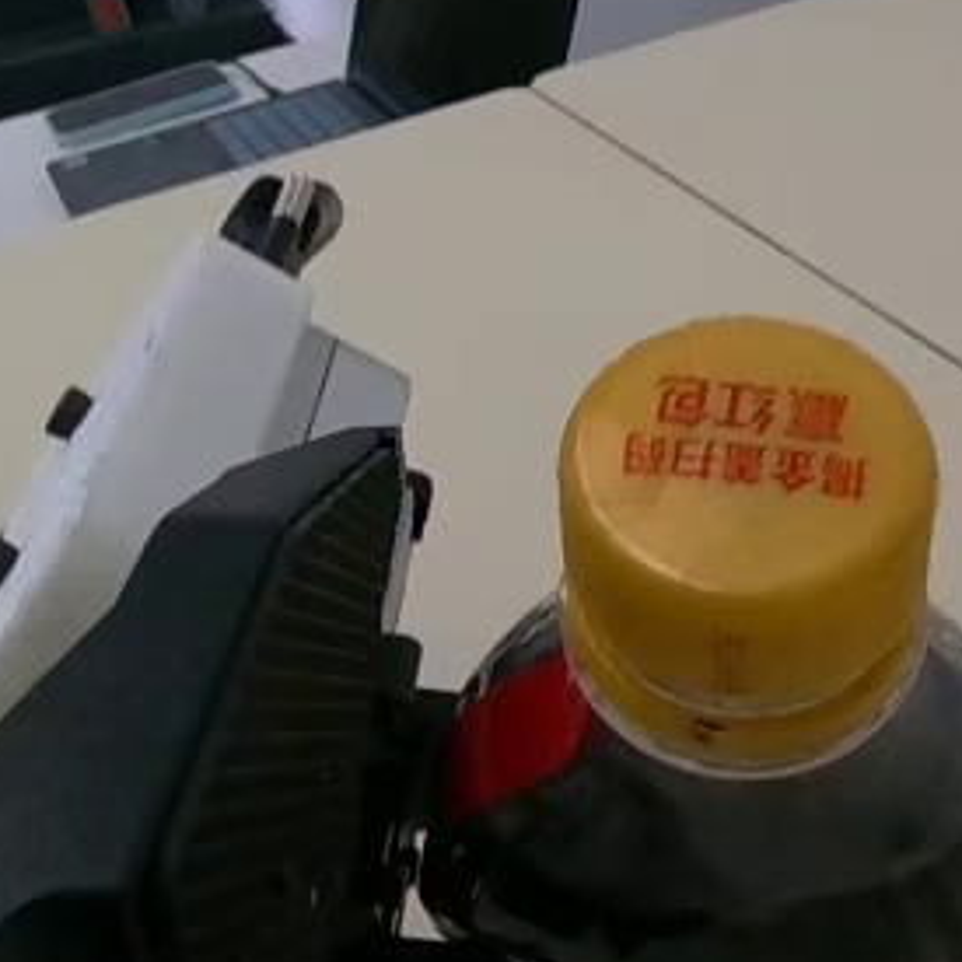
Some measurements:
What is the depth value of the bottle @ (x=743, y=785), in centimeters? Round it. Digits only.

10

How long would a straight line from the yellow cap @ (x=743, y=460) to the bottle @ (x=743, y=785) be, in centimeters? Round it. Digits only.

3

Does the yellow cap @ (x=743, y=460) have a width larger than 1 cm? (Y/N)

Y.

